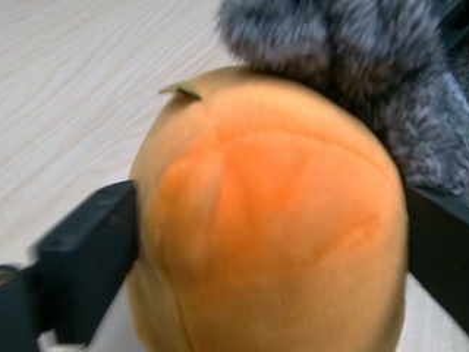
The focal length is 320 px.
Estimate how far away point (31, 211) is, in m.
0.199
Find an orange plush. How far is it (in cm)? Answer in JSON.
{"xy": [268, 273], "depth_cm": 6.9}
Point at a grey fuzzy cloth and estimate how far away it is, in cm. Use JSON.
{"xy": [356, 47], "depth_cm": 8.0}
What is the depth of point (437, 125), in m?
0.090
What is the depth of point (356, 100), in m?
0.094
